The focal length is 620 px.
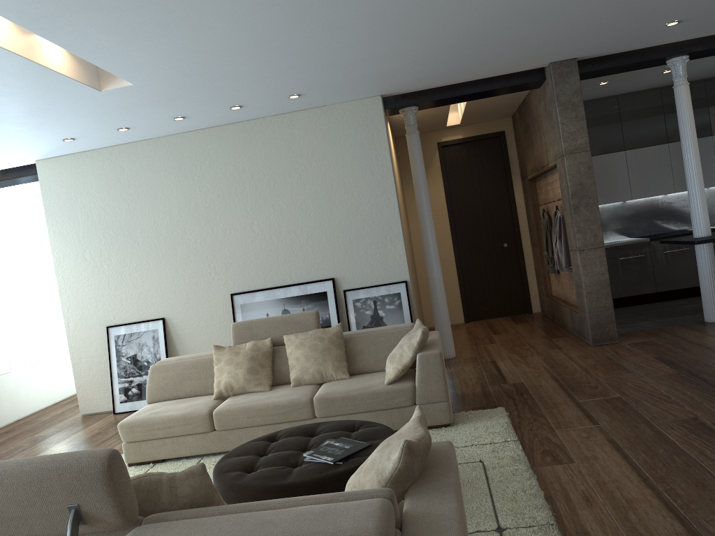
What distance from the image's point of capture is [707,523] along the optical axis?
8.83ft

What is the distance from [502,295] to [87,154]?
6119 millimetres

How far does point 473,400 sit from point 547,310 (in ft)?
13.3

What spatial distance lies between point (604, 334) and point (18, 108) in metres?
5.91

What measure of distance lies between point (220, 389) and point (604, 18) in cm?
444

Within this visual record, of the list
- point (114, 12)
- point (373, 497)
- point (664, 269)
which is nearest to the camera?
point (373, 497)

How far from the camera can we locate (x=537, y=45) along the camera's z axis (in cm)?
569

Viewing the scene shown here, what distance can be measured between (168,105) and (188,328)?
2545 mm

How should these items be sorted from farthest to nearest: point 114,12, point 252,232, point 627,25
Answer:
point 252,232, point 627,25, point 114,12

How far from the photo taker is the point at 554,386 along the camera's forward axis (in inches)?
206

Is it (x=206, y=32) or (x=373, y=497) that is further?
(x=206, y=32)

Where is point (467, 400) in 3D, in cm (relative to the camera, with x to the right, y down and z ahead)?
(93, 112, 522)

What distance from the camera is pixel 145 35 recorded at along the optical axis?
13.1 feet

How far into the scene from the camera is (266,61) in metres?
4.91

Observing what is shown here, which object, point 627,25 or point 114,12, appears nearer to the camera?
point 114,12

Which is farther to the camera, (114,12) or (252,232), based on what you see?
(252,232)

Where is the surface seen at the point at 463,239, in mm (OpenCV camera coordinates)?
(1647, -448, 9576)

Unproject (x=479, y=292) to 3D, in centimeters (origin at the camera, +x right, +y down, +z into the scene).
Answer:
(189, 38, 960)

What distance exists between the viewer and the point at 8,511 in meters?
1.88

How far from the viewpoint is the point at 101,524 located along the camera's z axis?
6.18 feet

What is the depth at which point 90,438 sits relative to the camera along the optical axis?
19.8 ft

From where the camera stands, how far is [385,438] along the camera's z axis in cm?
344

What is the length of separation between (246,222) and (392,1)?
3366 mm
